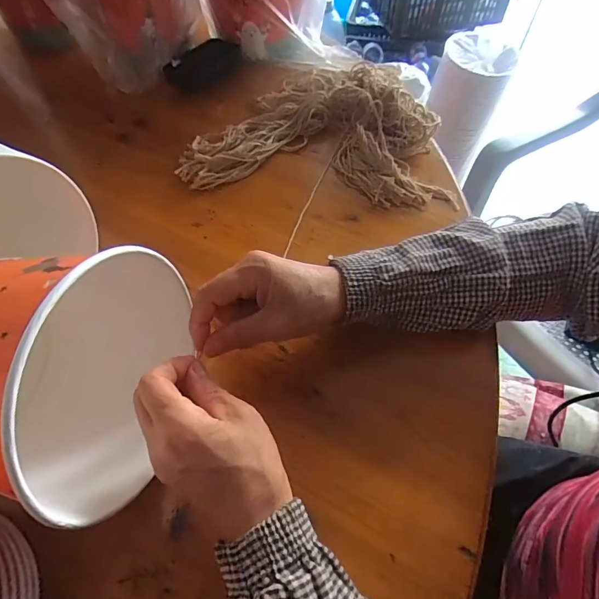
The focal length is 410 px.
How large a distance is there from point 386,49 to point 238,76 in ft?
3.83

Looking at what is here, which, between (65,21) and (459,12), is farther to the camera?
(459,12)

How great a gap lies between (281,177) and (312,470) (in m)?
0.31

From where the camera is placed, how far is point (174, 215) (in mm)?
436

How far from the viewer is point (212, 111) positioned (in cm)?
54.2

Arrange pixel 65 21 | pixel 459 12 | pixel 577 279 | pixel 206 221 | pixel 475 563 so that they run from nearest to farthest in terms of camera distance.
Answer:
pixel 475 563 < pixel 577 279 < pixel 206 221 < pixel 65 21 < pixel 459 12

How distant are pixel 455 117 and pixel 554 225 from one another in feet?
2.39

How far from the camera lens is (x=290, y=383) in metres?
0.33

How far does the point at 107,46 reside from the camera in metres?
0.52

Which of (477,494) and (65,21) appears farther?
(65,21)

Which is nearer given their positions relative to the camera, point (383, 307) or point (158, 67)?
point (383, 307)

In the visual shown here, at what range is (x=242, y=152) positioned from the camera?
46.6cm

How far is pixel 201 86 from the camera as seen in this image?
0.56 m

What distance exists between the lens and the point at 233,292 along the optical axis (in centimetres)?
27.5

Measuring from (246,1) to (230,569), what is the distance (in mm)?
592

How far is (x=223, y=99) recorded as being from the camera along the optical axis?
1.802ft

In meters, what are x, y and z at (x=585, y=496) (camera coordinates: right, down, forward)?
(0.239, 0.165, 0.334)

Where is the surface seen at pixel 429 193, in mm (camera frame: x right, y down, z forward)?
(142, -114, 442)

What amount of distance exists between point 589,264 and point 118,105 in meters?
0.56

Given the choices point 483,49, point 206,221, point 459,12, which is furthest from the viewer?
point 459,12

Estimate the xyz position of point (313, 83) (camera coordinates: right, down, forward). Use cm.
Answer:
(1.8, -26.9, 51.2)

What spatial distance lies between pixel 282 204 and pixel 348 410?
234 mm

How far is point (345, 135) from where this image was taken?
494 millimetres
